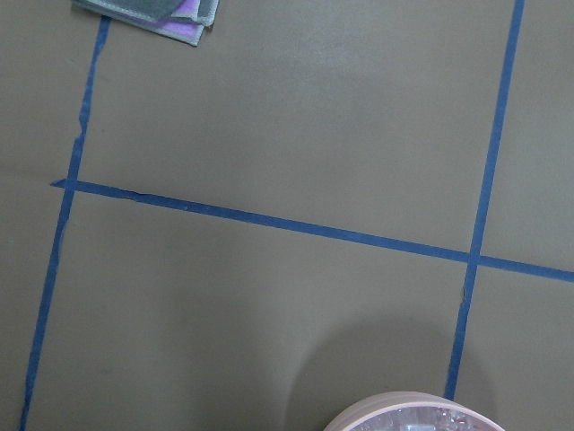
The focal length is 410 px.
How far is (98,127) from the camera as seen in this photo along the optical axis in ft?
1.330

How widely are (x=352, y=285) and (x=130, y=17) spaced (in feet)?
1.112

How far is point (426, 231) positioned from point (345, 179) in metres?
0.095

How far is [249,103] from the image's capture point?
41.0 centimetres

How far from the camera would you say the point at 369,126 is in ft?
1.354

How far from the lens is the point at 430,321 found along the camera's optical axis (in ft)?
1.346

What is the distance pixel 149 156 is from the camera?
40.6cm

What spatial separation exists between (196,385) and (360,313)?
174mm

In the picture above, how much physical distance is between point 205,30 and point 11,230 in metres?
0.272

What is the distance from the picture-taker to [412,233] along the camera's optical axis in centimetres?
41.2

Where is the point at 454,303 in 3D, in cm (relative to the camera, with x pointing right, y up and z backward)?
(16.5, -8.8, -41.1)

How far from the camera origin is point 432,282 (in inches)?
16.18

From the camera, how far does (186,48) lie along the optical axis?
410mm

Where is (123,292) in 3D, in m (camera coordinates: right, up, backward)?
(-0.160, -0.076, -0.403)

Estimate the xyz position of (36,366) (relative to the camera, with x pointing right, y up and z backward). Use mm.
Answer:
(-243, -148, -399)

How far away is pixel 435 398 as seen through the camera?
0.336 metres

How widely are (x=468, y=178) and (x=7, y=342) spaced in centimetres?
47.9

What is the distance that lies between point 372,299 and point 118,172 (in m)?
0.278
